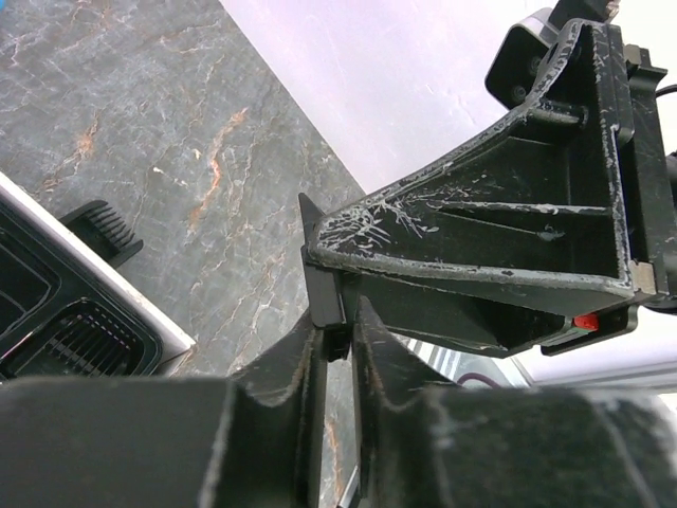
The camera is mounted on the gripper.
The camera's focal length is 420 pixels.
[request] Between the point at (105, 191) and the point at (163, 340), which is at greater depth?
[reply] the point at (105, 191)
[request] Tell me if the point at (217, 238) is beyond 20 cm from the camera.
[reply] yes
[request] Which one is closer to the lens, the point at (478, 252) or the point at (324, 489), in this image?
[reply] the point at (478, 252)
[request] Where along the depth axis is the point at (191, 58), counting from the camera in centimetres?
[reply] about 43 cm
